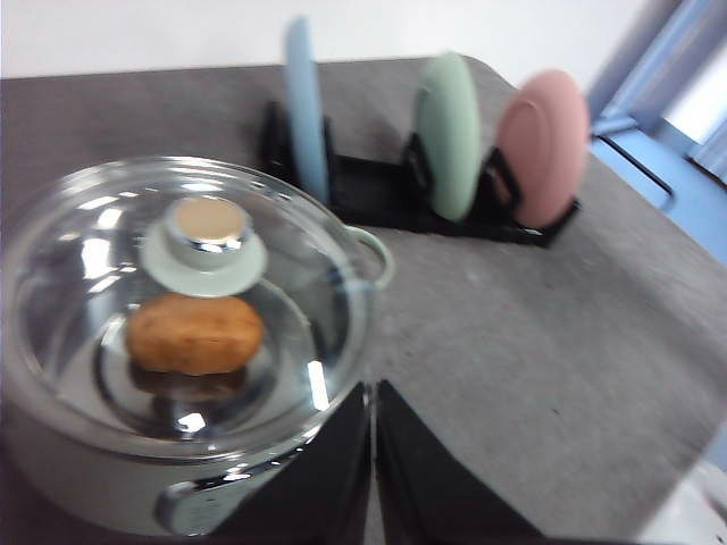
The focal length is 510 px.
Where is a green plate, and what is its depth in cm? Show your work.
Pixel: (448, 114)
Opposite edges: (442, 55), (453, 220)
Size in pixels = √((453 - 442)² + (220 - 55)²) = 165 px
True size ≈ 19.3 cm
Depth = focal length · true size / size in pixels = 510 · 19.3 / 165 = 59.7 cm
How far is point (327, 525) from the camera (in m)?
0.073
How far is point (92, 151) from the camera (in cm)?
57.8
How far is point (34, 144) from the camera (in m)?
0.559
